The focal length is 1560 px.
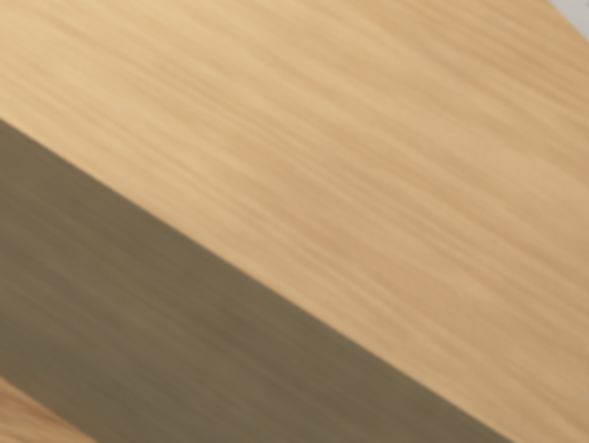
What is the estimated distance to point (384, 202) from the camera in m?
0.325

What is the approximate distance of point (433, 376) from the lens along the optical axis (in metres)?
0.312

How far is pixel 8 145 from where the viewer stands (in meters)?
0.354

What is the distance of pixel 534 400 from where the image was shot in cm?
31.0

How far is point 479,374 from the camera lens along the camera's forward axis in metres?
0.312

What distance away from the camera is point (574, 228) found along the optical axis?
321 mm
